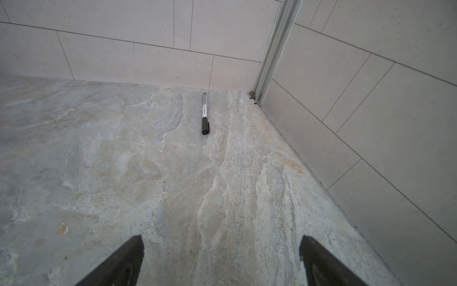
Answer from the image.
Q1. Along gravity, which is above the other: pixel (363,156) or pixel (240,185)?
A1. pixel (363,156)

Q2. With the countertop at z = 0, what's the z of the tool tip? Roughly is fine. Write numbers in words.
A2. eight centimetres

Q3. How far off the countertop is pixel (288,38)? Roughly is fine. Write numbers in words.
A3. fourteen centimetres

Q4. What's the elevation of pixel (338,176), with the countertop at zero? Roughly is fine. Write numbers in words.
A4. zero centimetres

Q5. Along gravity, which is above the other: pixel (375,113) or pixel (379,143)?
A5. pixel (375,113)

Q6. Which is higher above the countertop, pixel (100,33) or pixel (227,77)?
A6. pixel (100,33)

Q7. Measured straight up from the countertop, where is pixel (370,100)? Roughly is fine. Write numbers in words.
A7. twelve centimetres

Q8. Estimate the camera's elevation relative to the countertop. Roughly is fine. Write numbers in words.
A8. eighteen centimetres

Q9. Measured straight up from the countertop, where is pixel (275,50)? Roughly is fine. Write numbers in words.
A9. eleven centimetres

